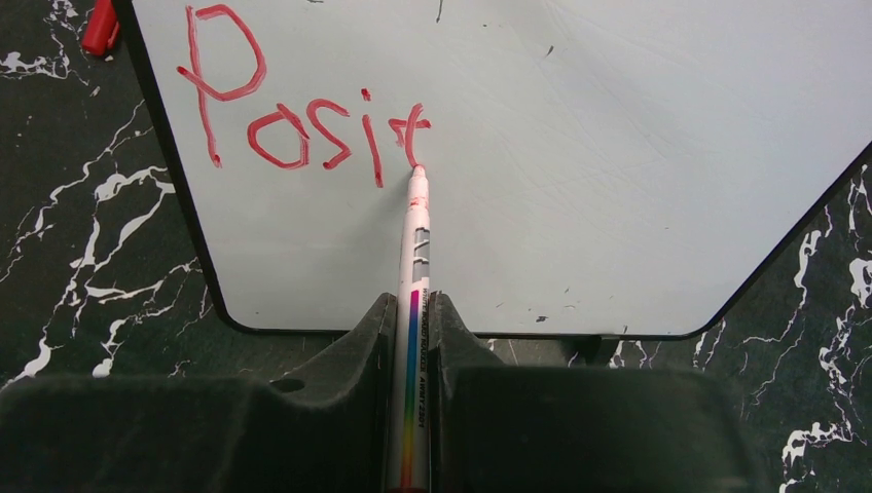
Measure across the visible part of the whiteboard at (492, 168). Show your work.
Physical size ≈ 29.1 cm
Opposite edges: (174, 168), (845, 168)
Size in the image = 845 − 174 = 671 px
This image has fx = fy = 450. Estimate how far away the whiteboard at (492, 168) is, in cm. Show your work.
Depth = focal length × physical size / size in the image = 450 × 29.1 / 671 = 19.5 cm
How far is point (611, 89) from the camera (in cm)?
16.8
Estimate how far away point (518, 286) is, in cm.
24.4
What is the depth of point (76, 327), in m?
0.260
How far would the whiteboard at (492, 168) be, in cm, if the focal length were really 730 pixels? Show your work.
Depth = focal length × physical size / size in the image = 730 × 29.1 / 671 = 31.7 cm
